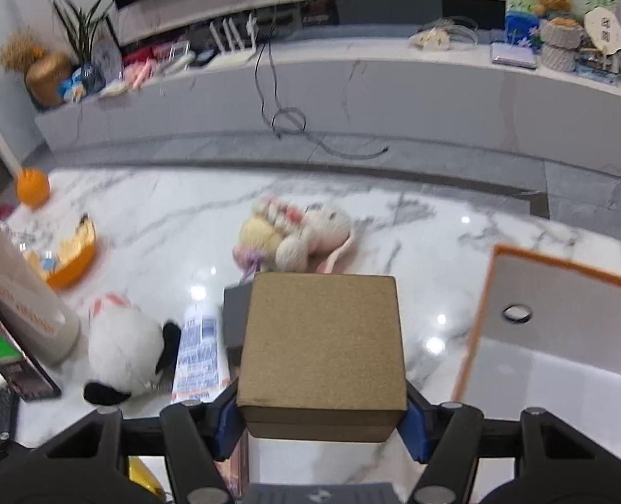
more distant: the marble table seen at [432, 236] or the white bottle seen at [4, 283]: The marble table.
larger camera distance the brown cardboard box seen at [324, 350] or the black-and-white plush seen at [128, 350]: The black-and-white plush.
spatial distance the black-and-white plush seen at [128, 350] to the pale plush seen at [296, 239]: 7.2 inches.
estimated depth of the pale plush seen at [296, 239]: 14.1 inches.
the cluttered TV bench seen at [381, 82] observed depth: 45.9 inches.
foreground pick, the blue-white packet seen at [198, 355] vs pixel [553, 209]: The blue-white packet seen at [198, 355].
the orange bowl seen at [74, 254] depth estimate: 19.3 inches.
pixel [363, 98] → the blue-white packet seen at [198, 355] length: 44.8 inches.
